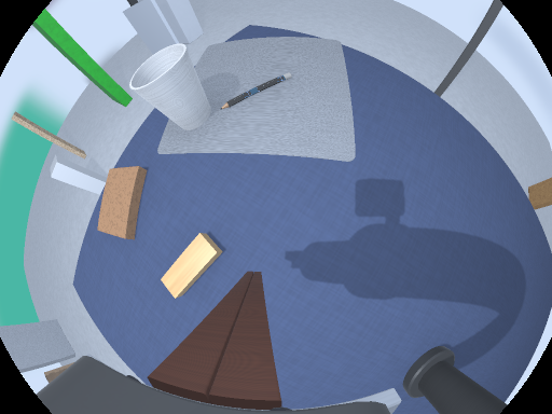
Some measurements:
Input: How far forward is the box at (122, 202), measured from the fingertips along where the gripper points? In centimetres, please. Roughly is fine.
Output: 8
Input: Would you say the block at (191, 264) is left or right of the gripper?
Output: left
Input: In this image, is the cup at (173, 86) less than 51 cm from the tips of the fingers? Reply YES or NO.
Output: YES
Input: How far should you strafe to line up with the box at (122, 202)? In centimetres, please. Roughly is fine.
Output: left 21
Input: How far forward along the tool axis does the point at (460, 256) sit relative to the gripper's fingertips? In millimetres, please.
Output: 37
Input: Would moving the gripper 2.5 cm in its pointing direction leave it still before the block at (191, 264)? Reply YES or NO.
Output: YES
